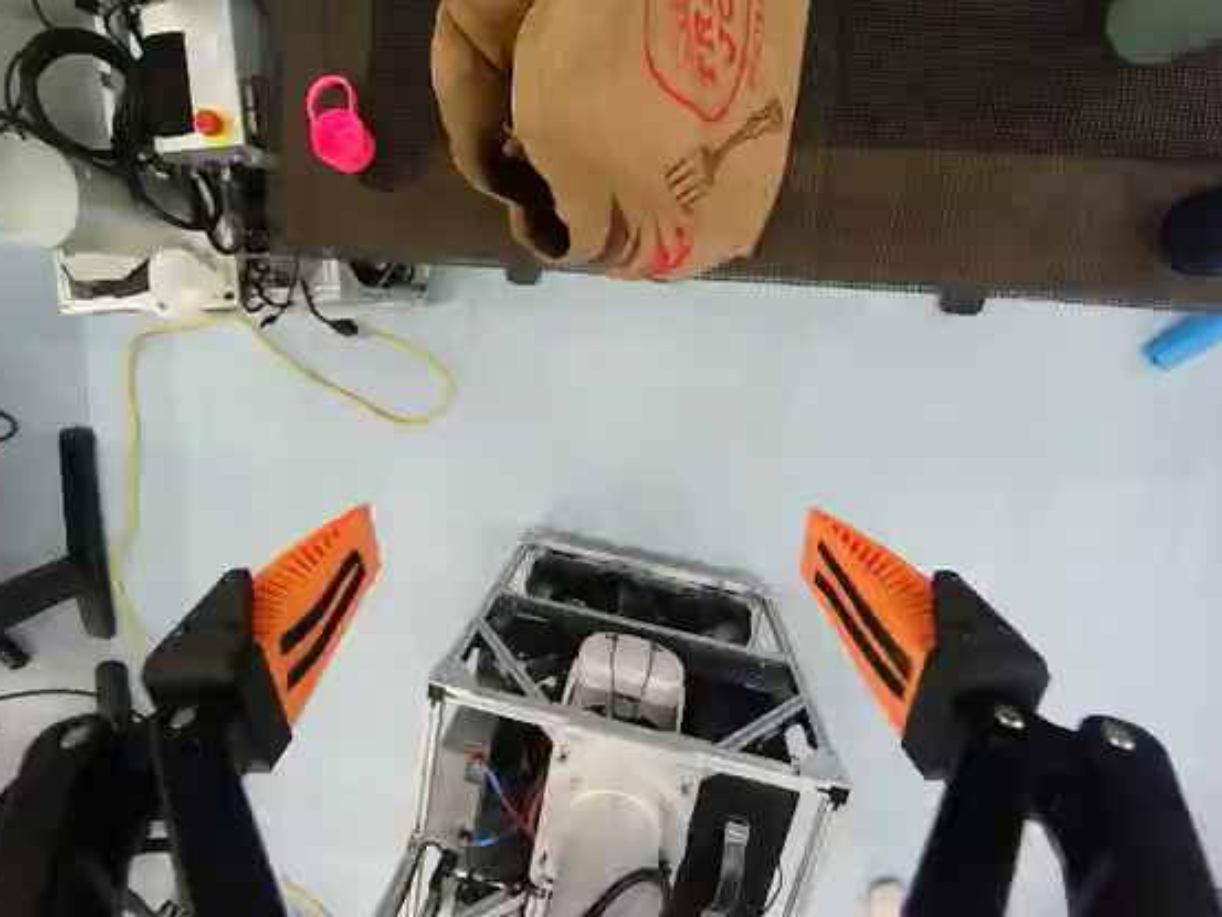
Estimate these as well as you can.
In the robot's view, is the pink cup wider than 0.07 m? Write 1 for yes and 0 for no.
0
Which horizontal direction does the brown paper bag seen at (617, 67) take toward the pink cup in this image, right or left?
left
The pink cup is where the brown paper bag seen at (617, 67) needs to go. Does it have to move closer to the camera or farther from the camera?
farther
